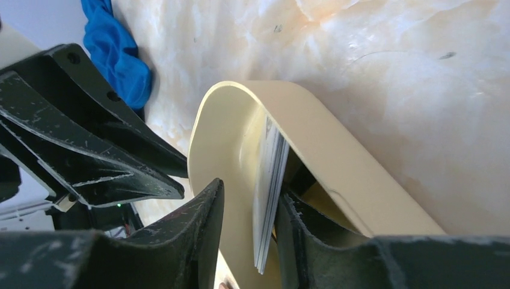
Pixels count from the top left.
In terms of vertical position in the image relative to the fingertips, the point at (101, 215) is further down.
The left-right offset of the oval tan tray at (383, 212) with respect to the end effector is 0.05m right.
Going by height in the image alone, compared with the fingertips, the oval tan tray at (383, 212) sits lower.
